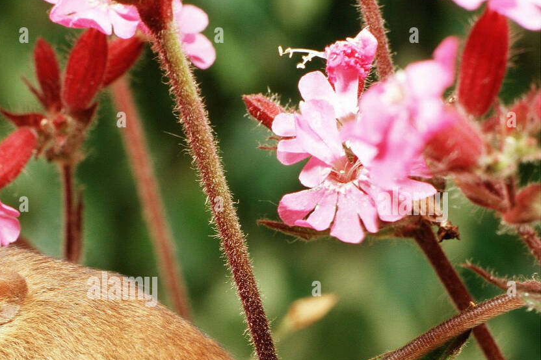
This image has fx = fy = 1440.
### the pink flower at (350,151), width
roughly 20 mm

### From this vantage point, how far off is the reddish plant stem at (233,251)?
roughly 190 mm

